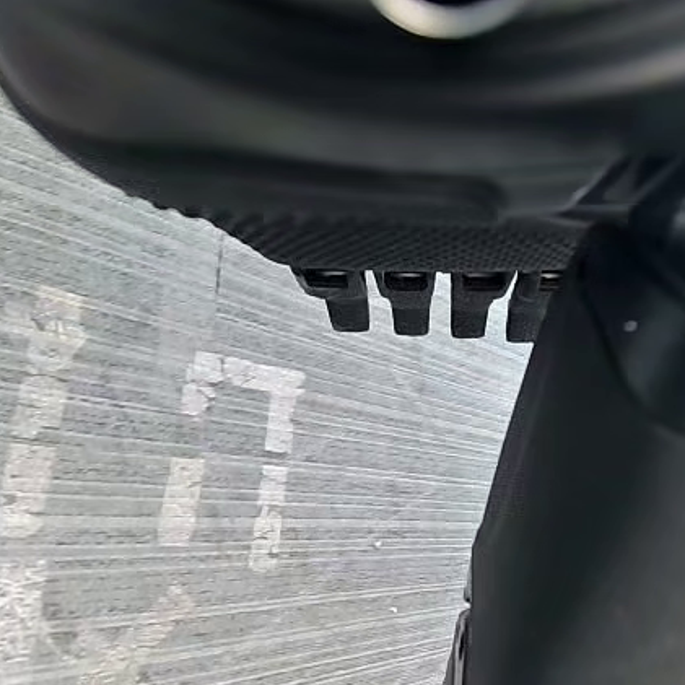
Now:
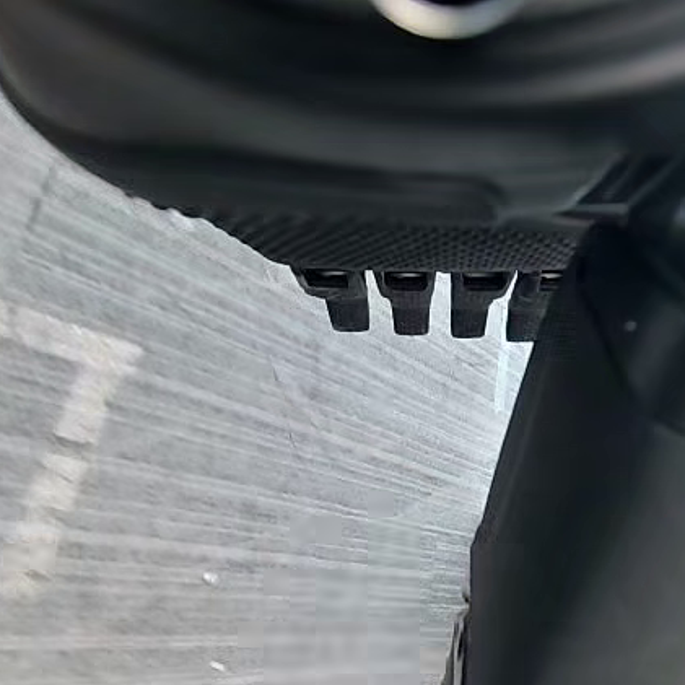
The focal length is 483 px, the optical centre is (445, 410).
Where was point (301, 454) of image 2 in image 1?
[420, 439]
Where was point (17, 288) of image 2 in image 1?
[221, 341]
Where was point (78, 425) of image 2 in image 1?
[277, 440]
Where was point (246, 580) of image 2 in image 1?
[400, 543]
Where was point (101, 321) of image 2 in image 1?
[276, 358]
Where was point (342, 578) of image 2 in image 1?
[463, 534]
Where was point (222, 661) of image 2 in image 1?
[395, 605]
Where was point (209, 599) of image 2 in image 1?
[379, 560]
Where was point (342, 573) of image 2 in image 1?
[462, 530]
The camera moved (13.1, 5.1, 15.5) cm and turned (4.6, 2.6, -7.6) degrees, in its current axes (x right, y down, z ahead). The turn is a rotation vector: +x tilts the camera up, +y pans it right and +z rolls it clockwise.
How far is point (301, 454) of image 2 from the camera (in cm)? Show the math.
In image 1: (420, 439)
Lens distortion: small
With the camera's turn undone = (420, 439) rotated by (-4.6, -2.6, 7.6) degrees = (391, 473)
Parallax in x = 391 - 301 = 90 px
Pixels from centre = 391 - 445 = -54 px
Depth = (focal length × move right - pixels from centre × move ahead) / parallax = (483 × 13.1 - (-54) × 15.5) / 90 = (6327.3 - (-837)) / 90 = 7164.3 / 90 = 79.6 cm
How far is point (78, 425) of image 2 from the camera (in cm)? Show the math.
In image 1: (277, 440)
Lens distortion: small
With the camera's turn undone = (277, 440) rotated by (-4.6, -2.6, 7.6) degrees = (246, 455)
Parallax in x = 246 - 78 = 168 px
Pixels from centre = 246 - 445 = -199 px
Depth = (focal length × move right - pixels from centre × move ahead) / parallax = (483 × 13.1 - (-199) × 15.5) / 168 = (6327.3 - (-3084.5)) / 168 = 9411.8 / 168 = 56.0 cm
